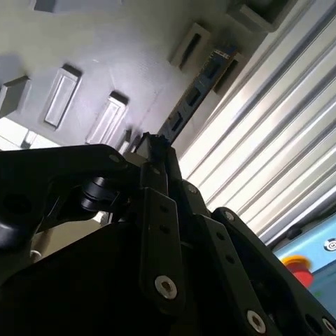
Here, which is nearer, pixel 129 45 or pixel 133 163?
pixel 133 163

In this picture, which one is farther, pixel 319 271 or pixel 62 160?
pixel 319 271

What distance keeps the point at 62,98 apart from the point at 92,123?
3.5 cm

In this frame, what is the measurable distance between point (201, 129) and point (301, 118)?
9.7 cm

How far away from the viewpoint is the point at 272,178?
1.003 ft

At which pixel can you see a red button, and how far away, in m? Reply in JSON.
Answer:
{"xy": [299, 267], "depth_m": 0.306}

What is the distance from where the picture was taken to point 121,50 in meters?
0.232

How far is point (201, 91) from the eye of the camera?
0.472 feet

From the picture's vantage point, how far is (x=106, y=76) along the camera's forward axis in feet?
0.792

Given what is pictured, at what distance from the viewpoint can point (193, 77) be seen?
24.5cm

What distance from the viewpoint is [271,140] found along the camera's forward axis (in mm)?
285

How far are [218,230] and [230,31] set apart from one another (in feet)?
0.632

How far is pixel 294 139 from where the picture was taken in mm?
284

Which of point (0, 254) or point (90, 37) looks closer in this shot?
point (0, 254)

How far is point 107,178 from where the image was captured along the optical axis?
9.9cm

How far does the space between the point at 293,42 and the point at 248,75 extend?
4.4 centimetres

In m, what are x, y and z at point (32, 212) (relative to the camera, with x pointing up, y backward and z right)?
(-0.011, -0.069, -0.035)

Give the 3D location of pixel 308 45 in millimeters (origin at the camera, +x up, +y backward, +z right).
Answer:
(105, -244, 120)
